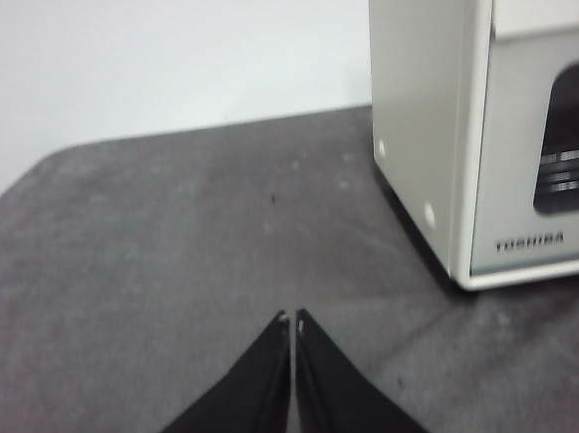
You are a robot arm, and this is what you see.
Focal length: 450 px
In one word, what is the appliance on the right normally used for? Heating
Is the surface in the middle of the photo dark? Yes, it is dark.
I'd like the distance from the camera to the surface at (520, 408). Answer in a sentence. The camera is separated from the surface at (520, 408) by 9 in.
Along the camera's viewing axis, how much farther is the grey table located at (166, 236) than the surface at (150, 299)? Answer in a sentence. Taking the surface at (150, 299) as the reference, the grey table located at (166, 236) is farther away by 3 in.
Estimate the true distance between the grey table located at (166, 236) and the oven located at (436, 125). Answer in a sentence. Measured in 3D, the distance from the grey table located at (166, 236) to the oven located at (436, 125) is 11 in.
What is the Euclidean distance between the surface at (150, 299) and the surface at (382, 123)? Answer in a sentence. A string stretched from the surface at (150, 299) to the surface at (382, 123) would measure 10 in.
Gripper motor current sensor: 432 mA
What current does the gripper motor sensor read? The gripper motor current sensor reads 432 mA.
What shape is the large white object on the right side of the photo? It is boxy, with flat sides and slightly rounded edges.
